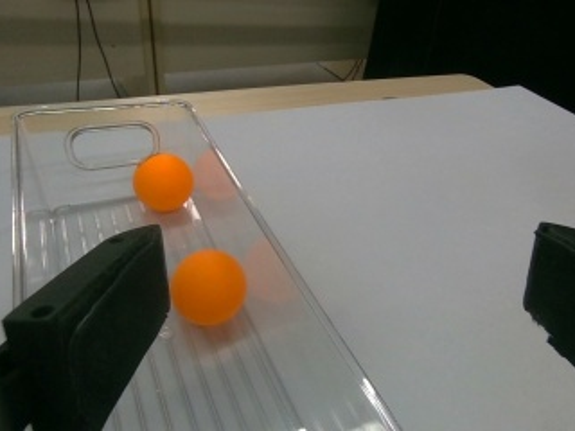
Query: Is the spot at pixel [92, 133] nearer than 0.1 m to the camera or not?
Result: no
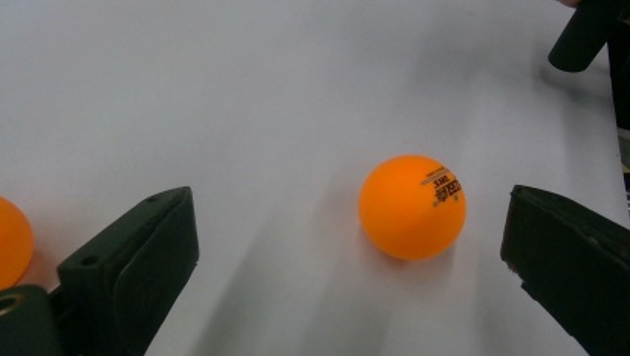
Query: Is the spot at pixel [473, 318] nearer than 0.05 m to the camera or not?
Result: no
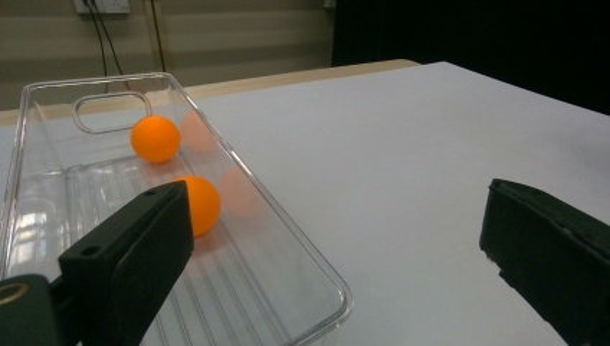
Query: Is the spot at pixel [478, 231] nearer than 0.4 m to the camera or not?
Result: yes
